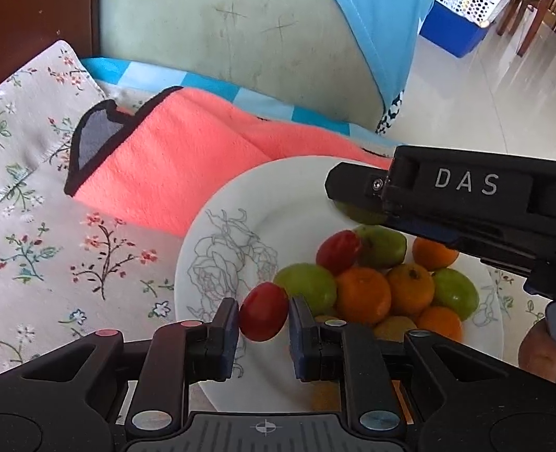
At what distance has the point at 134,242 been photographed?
0.222m

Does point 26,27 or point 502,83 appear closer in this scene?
point 26,27

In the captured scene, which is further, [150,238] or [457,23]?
[457,23]

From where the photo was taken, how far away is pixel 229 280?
0.204 meters

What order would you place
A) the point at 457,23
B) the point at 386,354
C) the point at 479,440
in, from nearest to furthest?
the point at 479,440 < the point at 386,354 < the point at 457,23

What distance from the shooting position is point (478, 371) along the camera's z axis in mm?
77

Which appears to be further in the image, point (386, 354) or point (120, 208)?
point (120, 208)

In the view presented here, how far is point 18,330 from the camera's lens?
16.9 centimetres

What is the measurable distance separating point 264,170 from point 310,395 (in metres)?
0.139

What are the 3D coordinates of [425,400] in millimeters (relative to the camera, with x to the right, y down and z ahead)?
(33, 39, 76)

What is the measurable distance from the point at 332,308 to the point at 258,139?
0.133 meters

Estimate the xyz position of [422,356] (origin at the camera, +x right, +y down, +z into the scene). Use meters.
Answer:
(0.034, 0.031, 0.084)

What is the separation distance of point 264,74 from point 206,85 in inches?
2.23

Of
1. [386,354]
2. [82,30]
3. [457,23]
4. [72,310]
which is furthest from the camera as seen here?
[457,23]

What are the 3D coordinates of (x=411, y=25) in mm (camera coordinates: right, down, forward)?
(116, -170, 288)

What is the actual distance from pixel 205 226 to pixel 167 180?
0.137 feet

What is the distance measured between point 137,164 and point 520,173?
0.204 meters

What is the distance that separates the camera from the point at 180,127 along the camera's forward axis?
0.246 meters

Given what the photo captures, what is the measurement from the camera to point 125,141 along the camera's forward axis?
222 mm

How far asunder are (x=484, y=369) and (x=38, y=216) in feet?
0.812

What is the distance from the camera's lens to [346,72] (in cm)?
33.0

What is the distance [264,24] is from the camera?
12.42 inches

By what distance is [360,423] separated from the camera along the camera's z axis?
0.202ft
